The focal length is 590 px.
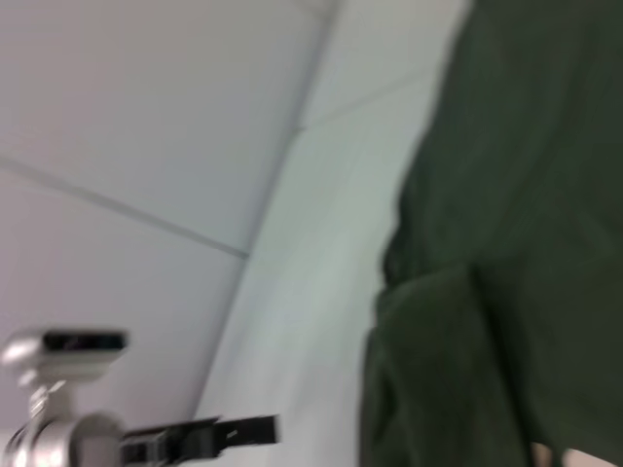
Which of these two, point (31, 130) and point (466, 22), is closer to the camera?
point (466, 22)

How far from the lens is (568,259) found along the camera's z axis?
0.344 meters

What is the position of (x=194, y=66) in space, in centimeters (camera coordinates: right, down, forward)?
(-17.4, -23.9, 83.7)

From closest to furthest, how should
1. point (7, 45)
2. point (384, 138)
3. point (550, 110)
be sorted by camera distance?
1. point (550, 110)
2. point (384, 138)
3. point (7, 45)

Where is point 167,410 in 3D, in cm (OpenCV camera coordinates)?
(-20.7, 24.1, 82.2)

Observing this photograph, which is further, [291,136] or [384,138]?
[291,136]

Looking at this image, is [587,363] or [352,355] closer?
[587,363]

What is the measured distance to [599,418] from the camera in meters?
0.285

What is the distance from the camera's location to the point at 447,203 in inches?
18.35

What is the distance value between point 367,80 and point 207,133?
25.4cm

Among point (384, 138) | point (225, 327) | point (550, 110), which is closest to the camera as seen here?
point (550, 110)

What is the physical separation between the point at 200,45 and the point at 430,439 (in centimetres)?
67.3

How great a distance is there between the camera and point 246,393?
0.695 metres

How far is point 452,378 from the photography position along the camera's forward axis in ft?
1.146

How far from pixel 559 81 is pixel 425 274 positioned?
166 mm

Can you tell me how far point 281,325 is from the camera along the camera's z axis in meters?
0.676

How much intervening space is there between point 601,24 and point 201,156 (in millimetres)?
569

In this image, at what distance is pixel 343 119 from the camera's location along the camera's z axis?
2.450 feet

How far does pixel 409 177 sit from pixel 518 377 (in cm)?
22.7

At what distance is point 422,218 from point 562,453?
0.227m

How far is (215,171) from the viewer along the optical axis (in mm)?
852

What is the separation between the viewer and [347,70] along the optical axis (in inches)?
31.47

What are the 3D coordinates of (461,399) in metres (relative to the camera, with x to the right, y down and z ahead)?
(0.084, 0.095, 0.346)
